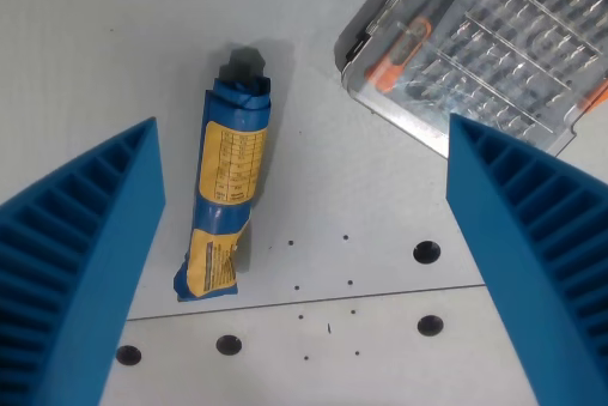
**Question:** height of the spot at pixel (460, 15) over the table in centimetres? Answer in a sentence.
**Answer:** Its height is 1.6 cm.

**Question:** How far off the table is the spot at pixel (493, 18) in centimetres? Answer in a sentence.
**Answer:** It's 1.6 cm up.

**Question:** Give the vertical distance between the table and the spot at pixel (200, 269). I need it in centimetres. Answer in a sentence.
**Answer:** Its height is 3.2 cm.

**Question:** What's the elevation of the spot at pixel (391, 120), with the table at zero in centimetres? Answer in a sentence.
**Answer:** It's 1.6 cm up.

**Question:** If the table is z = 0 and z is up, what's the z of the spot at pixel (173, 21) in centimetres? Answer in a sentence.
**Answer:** Its height is 0.0 cm.

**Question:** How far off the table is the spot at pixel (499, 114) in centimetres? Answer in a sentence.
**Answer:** Its height is 1.5 cm.

